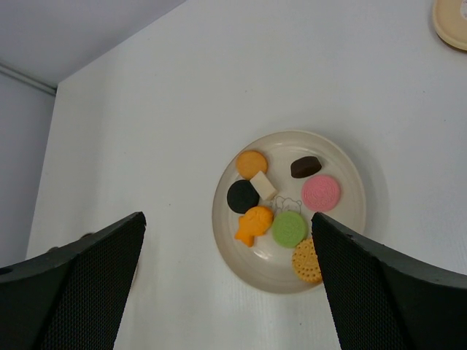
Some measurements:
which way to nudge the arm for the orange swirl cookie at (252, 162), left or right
Right!
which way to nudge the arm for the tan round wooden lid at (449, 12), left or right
Right!
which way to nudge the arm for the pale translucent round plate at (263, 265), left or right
Right!
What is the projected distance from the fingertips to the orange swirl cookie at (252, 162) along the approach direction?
18.2 centimetres ahead.
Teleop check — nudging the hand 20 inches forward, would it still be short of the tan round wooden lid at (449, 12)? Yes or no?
No
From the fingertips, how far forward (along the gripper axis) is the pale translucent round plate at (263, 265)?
Approximately 6.4 centimetres.
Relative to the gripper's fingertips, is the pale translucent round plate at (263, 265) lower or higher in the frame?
The pale translucent round plate at (263, 265) is lower in the frame.
